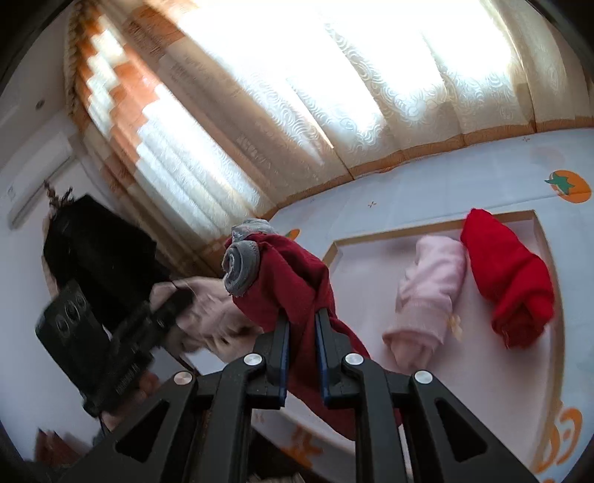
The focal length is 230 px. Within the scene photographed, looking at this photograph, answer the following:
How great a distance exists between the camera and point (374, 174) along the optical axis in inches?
20.47

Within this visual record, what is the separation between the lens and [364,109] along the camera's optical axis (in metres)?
0.393

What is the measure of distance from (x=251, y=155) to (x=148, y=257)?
80.8 centimetres

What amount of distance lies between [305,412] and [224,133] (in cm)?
69.0

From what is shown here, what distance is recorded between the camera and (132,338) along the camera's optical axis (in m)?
0.144

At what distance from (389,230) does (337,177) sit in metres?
0.339

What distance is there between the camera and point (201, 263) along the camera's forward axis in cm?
146.9

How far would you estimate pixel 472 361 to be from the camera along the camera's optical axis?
127 millimetres

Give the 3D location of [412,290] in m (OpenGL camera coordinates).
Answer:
(0.103, -0.032, -0.188)

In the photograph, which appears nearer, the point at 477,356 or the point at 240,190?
the point at 477,356

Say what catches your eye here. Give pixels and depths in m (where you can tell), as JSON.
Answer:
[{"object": "dark red underwear roll", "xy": [286, 282], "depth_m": 0.102}, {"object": "shallow tray", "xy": [370, 237], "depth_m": 0.312}, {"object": "pink roll", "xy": [430, 292], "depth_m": 0.164}, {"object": "bright red roll", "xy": [508, 282]}]

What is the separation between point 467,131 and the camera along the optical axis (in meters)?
0.322

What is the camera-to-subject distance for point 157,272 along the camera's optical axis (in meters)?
1.035

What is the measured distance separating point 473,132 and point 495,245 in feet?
1.166

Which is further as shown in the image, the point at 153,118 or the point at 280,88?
the point at 153,118

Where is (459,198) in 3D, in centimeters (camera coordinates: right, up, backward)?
(24.1, 8.5, -27.5)

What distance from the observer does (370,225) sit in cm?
38.0

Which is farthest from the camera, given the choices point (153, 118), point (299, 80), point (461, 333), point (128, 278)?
point (128, 278)
